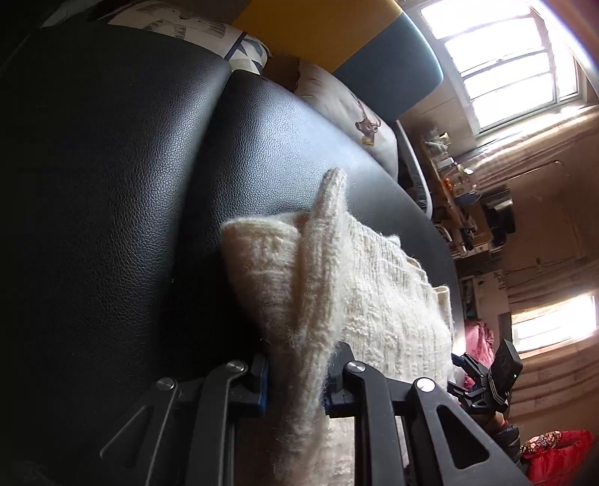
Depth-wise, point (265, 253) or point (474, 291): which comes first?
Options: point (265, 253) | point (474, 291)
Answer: point (265, 253)
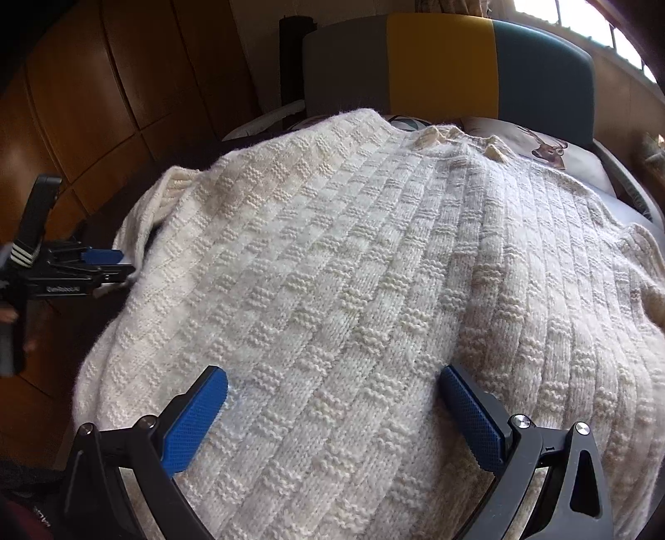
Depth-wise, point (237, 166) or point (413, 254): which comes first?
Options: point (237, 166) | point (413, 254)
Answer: point (413, 254)
